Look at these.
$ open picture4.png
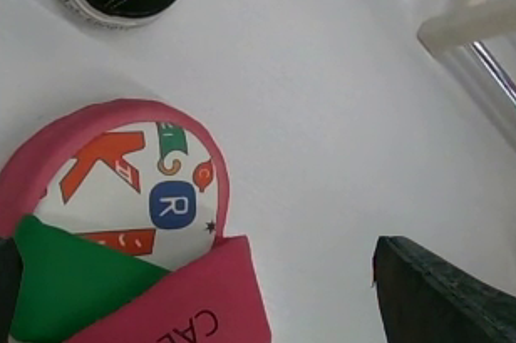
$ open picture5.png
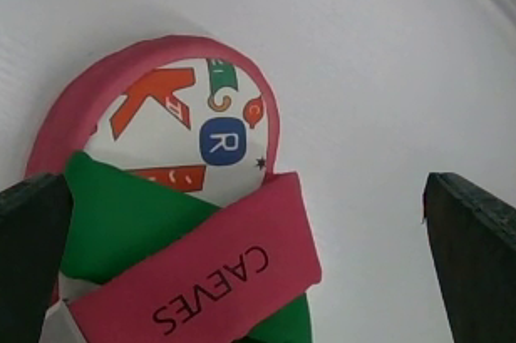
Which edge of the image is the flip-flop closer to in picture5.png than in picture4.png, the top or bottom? Top.
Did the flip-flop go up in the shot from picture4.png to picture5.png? Yes.
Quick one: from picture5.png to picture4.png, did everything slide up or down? Down.
